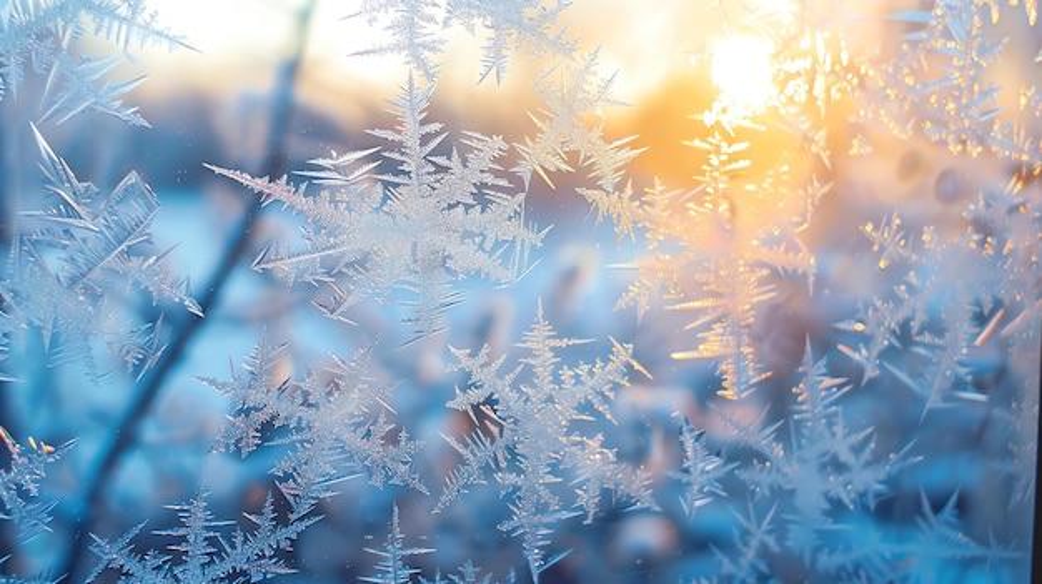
**For a 5cm opening, is the ice crystal located at <405, 220> narrow enough? Write 1 for yes and 0 for no.**
1

**Camera distance of the ice crystal located at <405, 220>? Use cm. Reply in plain English.**
Somewhere near 13.7cm.

